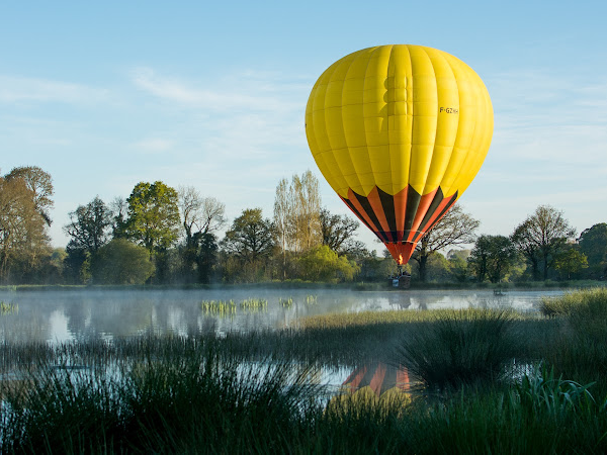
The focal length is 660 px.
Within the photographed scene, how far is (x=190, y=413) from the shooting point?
171 inches

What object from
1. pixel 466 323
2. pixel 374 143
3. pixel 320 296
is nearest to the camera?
pixel 466 323

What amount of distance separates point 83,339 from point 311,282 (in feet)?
93.0

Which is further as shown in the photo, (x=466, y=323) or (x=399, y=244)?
(x=399, y=244)

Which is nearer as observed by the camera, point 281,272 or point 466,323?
point 466,323

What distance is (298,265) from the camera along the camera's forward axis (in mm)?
45482

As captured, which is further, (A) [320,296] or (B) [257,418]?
(A) [320,296]

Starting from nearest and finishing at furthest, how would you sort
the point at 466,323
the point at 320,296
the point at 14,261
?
the point at 466,323, the point at 320,296, the point at 14,261

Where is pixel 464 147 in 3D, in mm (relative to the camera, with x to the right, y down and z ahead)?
(4445, -2218, 18263)

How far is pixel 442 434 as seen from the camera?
390 centimetres

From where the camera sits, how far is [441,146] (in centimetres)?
1788

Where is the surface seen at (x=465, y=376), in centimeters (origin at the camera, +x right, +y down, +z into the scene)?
(194, 178, 792)

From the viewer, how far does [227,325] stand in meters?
17.2

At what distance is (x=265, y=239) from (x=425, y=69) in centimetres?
3401

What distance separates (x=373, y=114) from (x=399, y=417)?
1343cm

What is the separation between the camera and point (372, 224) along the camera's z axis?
1942 centimetres

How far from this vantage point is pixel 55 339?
47.6ft

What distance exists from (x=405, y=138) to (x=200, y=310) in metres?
9.96

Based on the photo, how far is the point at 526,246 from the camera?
161 ft

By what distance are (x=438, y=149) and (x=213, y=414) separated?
1465cm

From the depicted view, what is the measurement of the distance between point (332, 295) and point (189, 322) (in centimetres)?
1664

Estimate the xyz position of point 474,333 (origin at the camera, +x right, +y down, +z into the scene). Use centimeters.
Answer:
(226, 139, 873)

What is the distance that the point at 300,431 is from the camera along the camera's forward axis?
4045 millimetres
